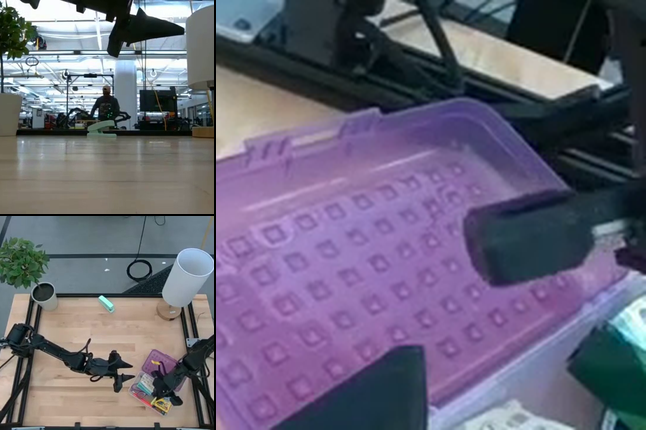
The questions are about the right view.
How far do you reckon pixel (x=518, y=393) is from pixel (x=630, y=290)? I need it in millimetres.

77

please estimate depth for pixel (x=518, y=393)
I need it in millimetres.

305

How far from the camera would you say pixel (x=630, y=290) is? I need it in millimetres.

342

Identify whichever of pixel (x=226, y=288) and pixel (x=598, y=157) lies farther from the camera.

pixel (x=598, y=157)

